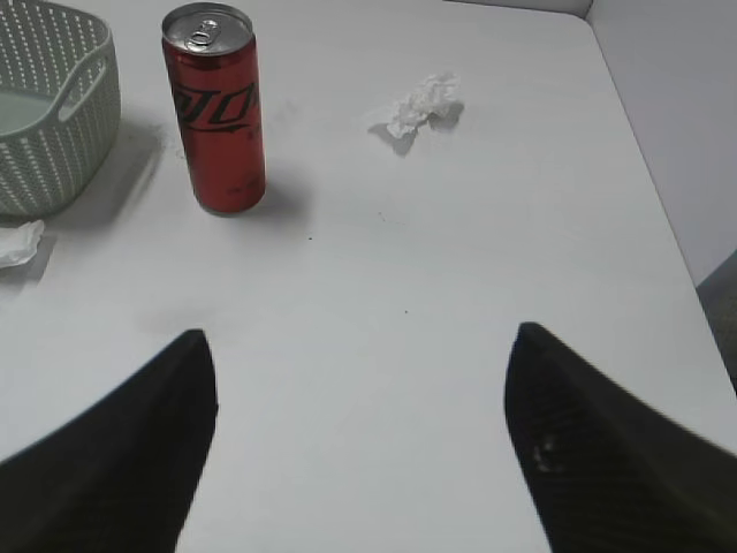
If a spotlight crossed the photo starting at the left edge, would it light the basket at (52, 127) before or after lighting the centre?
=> Before
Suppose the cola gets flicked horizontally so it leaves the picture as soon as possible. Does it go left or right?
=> Left
